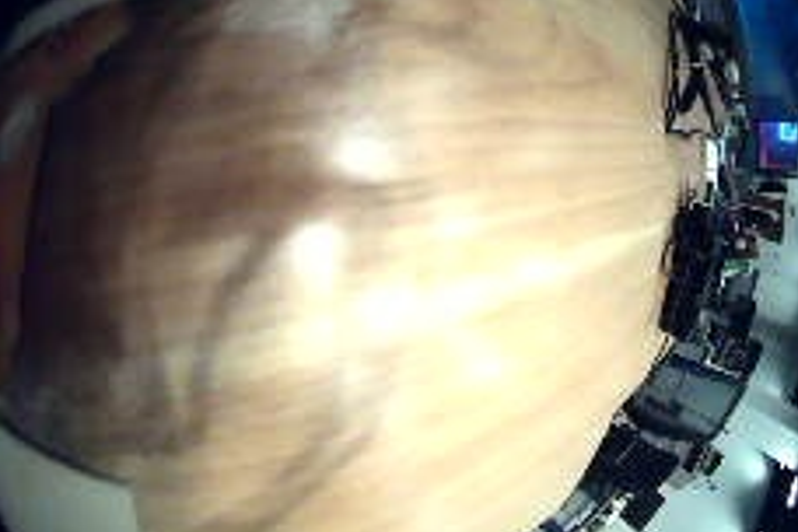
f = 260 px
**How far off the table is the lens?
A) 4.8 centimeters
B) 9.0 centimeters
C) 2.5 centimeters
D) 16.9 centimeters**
A

